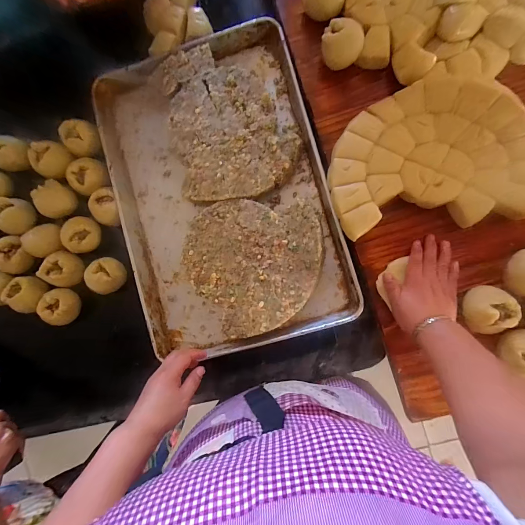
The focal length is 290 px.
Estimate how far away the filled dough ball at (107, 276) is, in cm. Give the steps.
Edges: (83, 276), (127, 276)
True size ≈ 9.0 cm
Size in pixels = 127 − 83 = 44 px
Depth = focal length × true size ÷ size in pixels = 290 × 9.0 ÷ 44 = 59.3 cm
